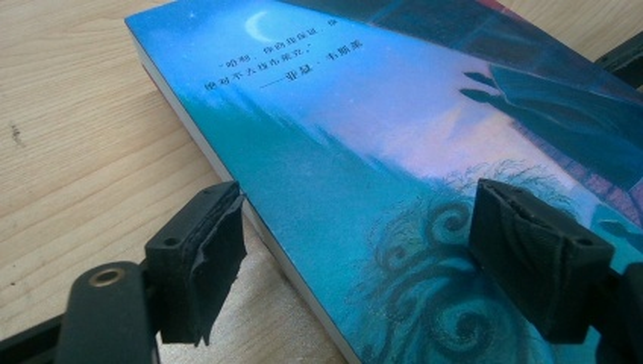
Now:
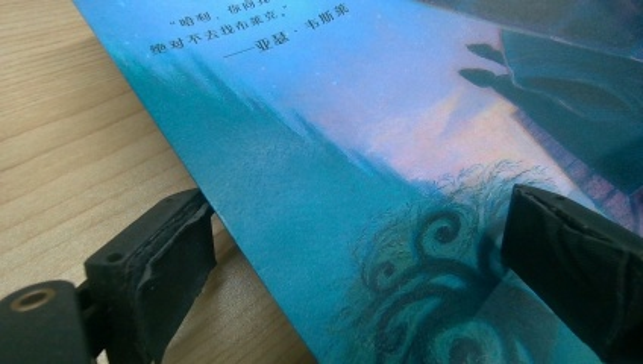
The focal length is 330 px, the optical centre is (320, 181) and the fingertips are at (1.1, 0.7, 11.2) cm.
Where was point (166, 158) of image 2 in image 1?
[206, 180]
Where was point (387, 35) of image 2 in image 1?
[396, 62]
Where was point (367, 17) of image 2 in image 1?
[379, 49]
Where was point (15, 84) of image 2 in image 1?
[99, 131]
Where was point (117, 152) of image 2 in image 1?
[168, 177]
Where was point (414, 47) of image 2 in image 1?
[420, 72]
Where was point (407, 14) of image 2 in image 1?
[411, 48]
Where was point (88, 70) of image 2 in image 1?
[149, 115]
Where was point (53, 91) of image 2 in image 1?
[124, 134]
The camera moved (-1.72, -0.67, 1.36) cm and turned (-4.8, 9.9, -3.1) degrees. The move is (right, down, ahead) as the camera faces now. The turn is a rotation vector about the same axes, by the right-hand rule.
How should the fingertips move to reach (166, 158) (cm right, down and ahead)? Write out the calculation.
Match in image 1: (206, 180)
Lens distortion: small
Without the rotation = (206, 180) rotated by (4.8, -9.9, 3.1) degrees = (138, 143)
Parallax in x = 138 - 166 = -28 px
Pixels from centre = 138 - 320 = -182 px
Depth = (focal length · move right - pixels from centre · move ahead) / parallax = (330 · (-1.72) - (-182) · 1.36) / (-28) = (-567.6 - (-247.52)) / (-28) = -320.08 / (-28) = 11.4 cm
Right of the camera = (x - centre x) · depth / focal length = (166 - 320) · 11.4 / 330 = -5.3 cm
Down from the camera = (y - centre y) · depth / focal length = (158 - 181) · 11.4 / 330 = -0.8 cm
Offset = (right, down, depth) - fingertips = (-5.3, -0.8, 11.4) - (1.1, 0.7, 11.2) = (-6.4, -1.5, 0.2) cm
Is that point where the fingertips would close? no
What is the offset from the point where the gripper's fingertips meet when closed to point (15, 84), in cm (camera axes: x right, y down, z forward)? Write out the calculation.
Match in image 1: (99, 131)
Lens distortion: small, but there's too little parallax to triangulate reliably
Estimated depth ≈ 12.0 cm
Right of the camera = (x - centre x) · depth / focal length = (15 - 320) · 12.0 / 330 = -11.1 cm
Down from the camera = (y - centre y) · depth / focal length = (84 - 181) · 12.0 / 330 = -3.5 cm
Offset = (right, down, depth) - fingertips = (-11.1, -3.5, 12.0) - (1.1, 0.7, 11.2) = (-12.2, -4.2, 0.8) cm
Is that point where the fingertips would close? no
